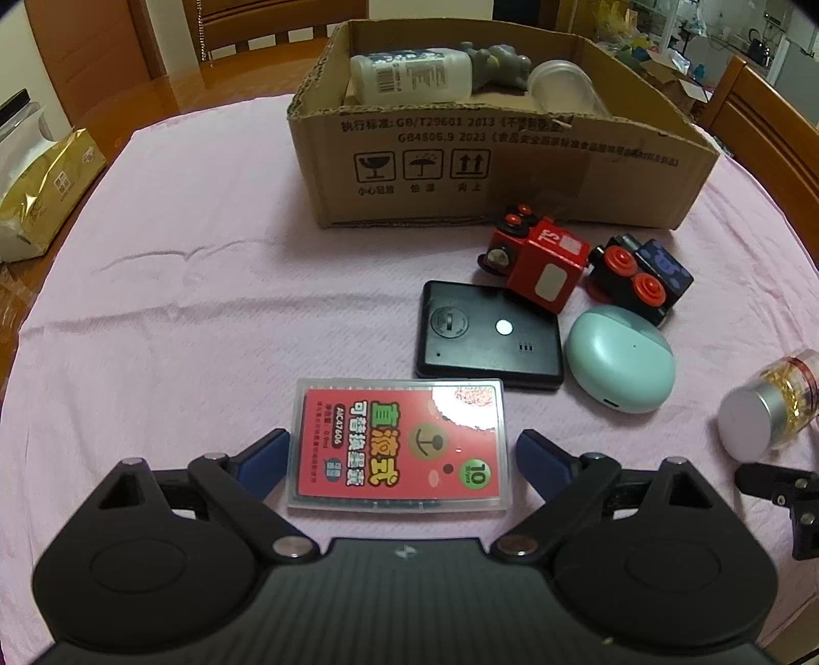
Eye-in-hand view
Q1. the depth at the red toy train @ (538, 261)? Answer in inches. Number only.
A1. 6.3

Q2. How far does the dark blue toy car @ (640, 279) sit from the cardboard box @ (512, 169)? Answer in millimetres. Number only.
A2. 87

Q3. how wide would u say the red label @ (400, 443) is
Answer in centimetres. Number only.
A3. 4.2

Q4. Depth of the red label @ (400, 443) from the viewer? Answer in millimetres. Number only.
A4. 141

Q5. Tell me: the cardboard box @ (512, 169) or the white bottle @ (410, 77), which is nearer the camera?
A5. cardboard box

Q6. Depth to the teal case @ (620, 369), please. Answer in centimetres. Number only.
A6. 14.8

